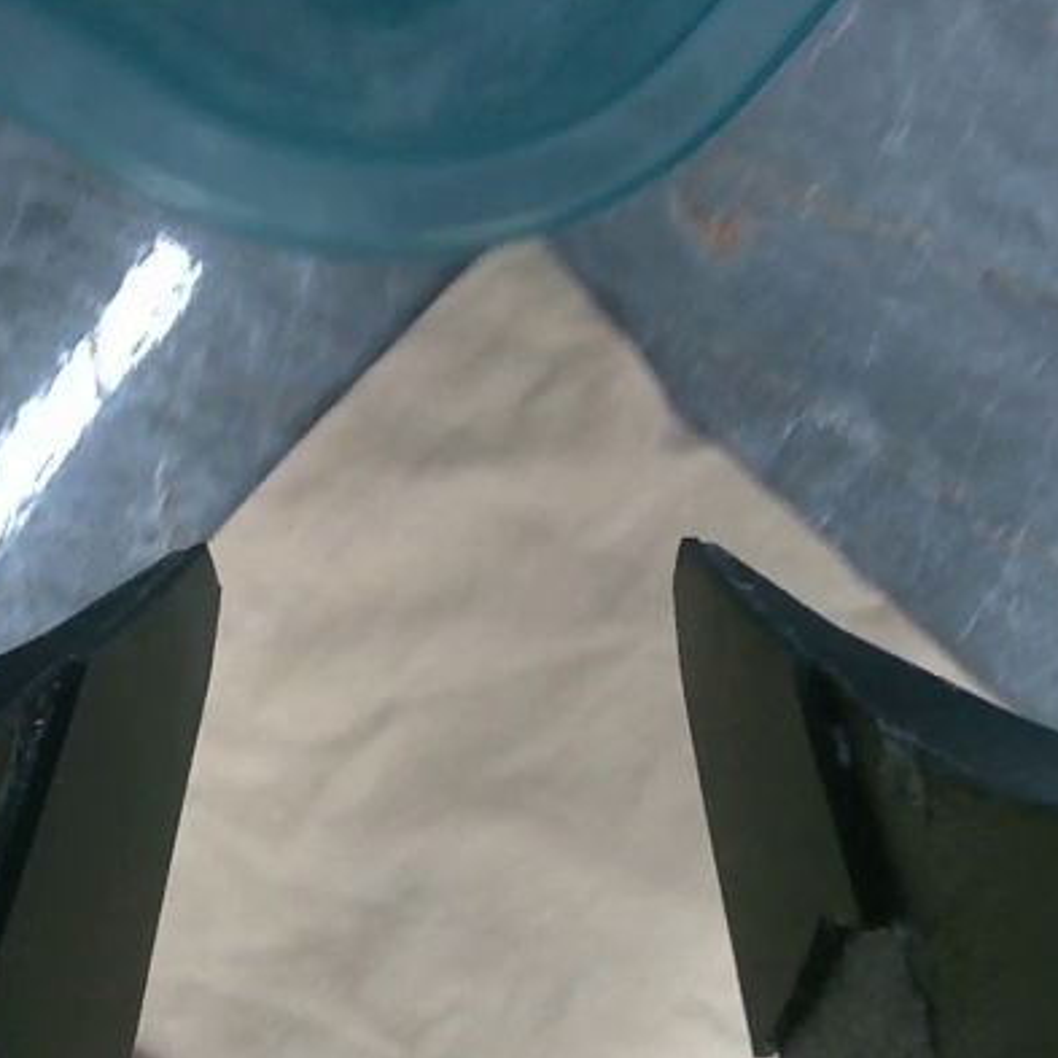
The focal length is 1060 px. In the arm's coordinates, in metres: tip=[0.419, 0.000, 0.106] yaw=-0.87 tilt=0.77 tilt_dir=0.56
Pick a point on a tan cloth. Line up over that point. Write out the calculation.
Tan cloth: pixel (442, 881)
Where the gripper would land: (393, 476)
Gap right in the picture ≈ 0.010 m
Gap up in the picture ≈ -0.100 m
Picture right, in the arm's axes = (cos(yaw), sin(yaw)) = (cos(-0.87), sin(-0.87)) = (0.645, -0.764)
Picture up, in the arm's axes = (-sin(yaw), cos(yaw)) = (0.764, 0.645)
Move = gap right × picture right + gap up × picture up = 0.010 × (0.645, -0.764) + (-0.100) × (0.764, 0.645) = (-0.070, -0.072) m
New position = tip + move = (0.419, 0.000) + (-0.070, -0.072) = (0.349, -0.072) m
Length of the move = √((-0.070)² + (-0.072)²) = 0.100 m
Lined up to begin with (within 0.02 m)? 0.100 ≥ 0.02, so no
